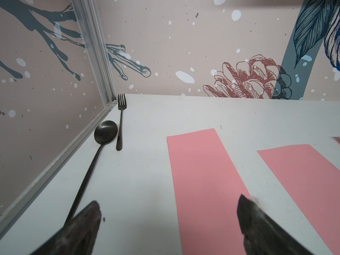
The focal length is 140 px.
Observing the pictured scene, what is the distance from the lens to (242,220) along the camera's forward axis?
10.3 cm

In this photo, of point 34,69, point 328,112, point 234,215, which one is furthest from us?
point 328,112

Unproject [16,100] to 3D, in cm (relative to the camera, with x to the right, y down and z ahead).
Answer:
(-28.0, -4.5, 25.9)

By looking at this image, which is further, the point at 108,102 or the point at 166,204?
the point at 108,102

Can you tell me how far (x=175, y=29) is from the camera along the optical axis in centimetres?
39.9

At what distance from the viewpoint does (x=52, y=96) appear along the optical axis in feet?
1.060

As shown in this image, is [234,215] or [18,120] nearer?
[234,215]

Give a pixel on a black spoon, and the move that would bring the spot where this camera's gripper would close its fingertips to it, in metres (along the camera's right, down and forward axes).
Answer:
(103, 134), offset (-0.140, -0.035, 0.209)

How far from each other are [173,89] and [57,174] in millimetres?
374

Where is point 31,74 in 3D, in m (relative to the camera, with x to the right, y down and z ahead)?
(-0.274, -0.098, 0.279)

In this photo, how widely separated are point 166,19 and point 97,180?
1.335 feet

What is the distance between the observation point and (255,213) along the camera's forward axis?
0.266ft

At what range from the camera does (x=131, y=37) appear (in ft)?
1.383

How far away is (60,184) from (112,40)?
0.391m

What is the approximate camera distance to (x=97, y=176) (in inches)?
9.55

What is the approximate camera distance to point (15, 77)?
10.02 inches

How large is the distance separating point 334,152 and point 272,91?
24.0cm

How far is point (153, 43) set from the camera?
424mm
